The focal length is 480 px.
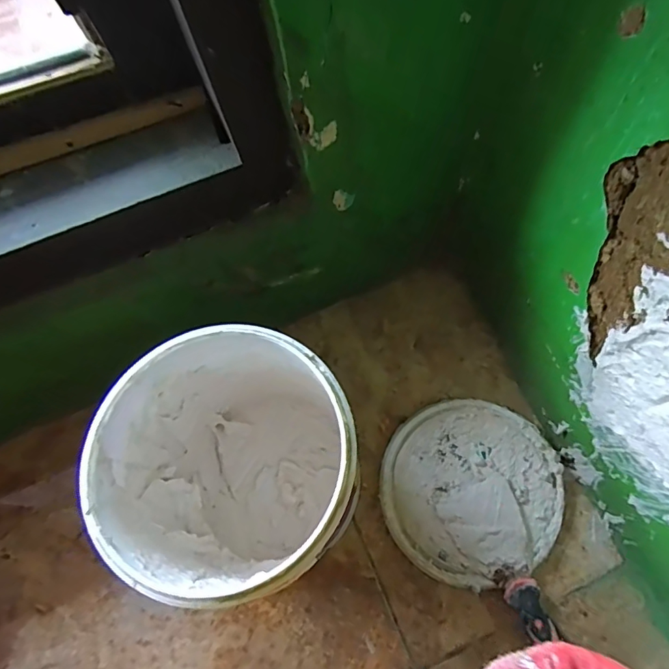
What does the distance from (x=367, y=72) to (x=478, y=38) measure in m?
0.091

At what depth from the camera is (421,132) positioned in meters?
0.389

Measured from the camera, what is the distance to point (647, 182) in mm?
281

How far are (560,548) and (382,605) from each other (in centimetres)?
18.0

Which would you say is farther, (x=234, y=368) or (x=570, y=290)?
(x=234, y=368)

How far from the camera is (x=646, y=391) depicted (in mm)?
342

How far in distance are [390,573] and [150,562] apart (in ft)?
0.754

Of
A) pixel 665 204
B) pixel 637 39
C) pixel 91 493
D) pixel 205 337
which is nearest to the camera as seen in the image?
pixel 637 39

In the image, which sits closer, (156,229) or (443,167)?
(156,229)

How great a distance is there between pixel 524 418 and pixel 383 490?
0.164m

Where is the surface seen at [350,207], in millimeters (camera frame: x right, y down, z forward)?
(15, -113, 432)

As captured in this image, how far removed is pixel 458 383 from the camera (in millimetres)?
525

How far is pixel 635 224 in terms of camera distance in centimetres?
30.1

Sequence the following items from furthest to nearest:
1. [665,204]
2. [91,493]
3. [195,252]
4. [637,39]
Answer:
1. [195,252]
2. [91,493]
3. [665,204]
4. [637,39]

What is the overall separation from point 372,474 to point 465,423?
11.0cm

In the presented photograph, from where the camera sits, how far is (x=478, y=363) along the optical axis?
0.529m

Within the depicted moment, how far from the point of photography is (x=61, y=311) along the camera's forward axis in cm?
42.2

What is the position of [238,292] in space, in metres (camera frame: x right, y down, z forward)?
(-0.094, -0.042, 0.485)

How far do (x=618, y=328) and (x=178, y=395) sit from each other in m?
0.357

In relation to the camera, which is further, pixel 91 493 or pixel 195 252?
pixel 195 252

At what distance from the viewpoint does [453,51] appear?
334mm

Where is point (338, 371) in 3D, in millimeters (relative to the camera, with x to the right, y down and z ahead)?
(6, 42, 544)

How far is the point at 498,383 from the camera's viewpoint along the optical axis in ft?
1.719
